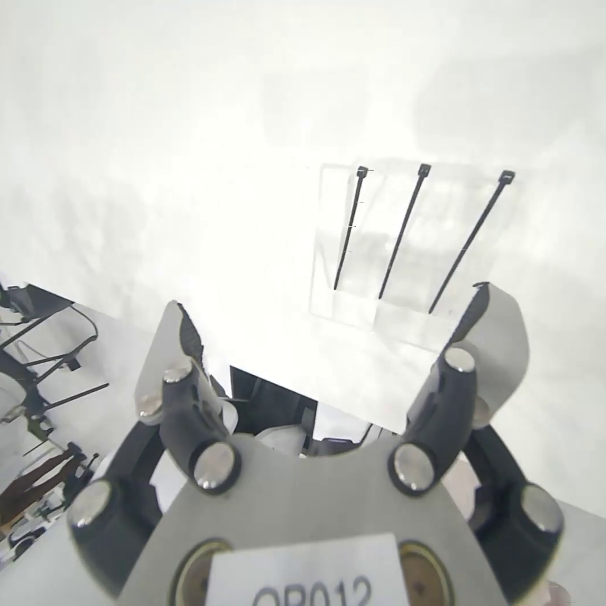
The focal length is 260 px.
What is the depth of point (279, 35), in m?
0.156
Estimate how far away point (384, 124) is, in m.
0.154
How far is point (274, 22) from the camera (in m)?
0.155
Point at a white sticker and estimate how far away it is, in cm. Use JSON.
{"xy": [358, 571], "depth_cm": 4.4}
